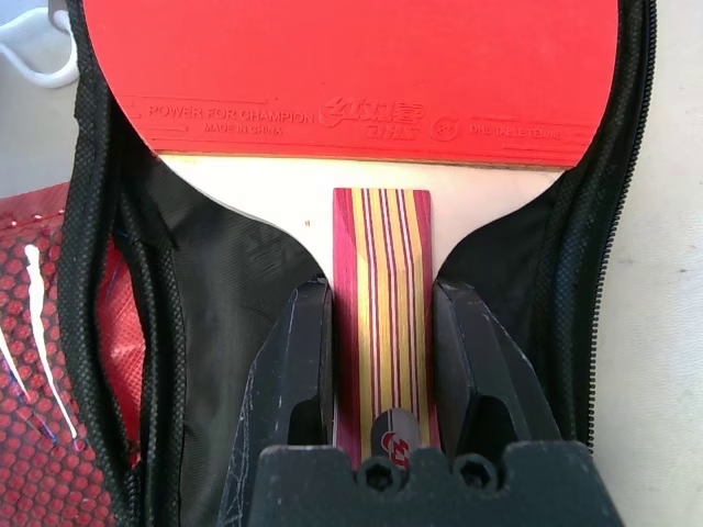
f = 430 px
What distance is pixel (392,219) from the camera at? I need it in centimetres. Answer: 10.6 centimetres.
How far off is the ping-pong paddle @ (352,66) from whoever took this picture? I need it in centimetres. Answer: 10.8 centimetres.
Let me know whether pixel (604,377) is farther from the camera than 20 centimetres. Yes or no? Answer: No.
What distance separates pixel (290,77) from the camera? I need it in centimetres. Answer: 10.6 centimetres.
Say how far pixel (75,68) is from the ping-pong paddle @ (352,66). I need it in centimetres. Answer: 10.0 centimetres.
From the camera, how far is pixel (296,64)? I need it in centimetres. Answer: 10.6 centimetres.
